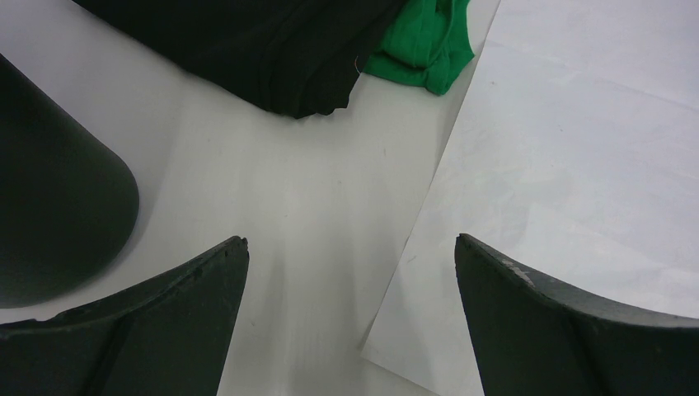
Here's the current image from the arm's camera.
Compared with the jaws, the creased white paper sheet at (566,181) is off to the right.
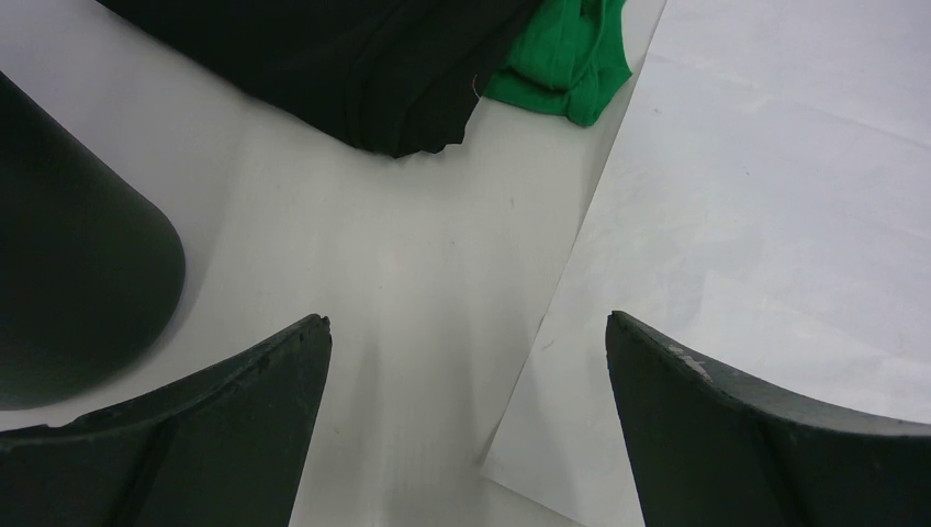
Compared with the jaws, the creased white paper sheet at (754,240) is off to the right.
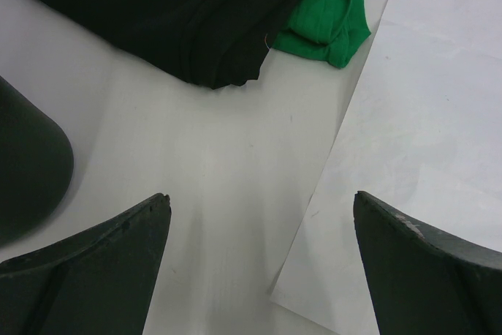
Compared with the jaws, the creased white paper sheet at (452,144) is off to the right.
